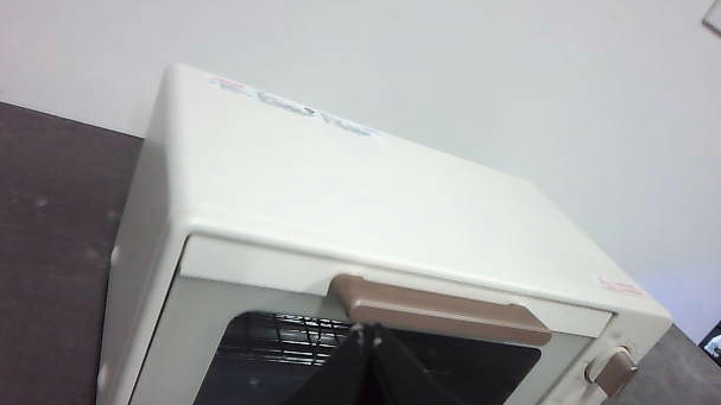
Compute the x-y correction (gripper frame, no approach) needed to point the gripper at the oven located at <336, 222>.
0.7 in to the left; 0.9 in down
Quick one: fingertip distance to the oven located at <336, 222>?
6.6 in
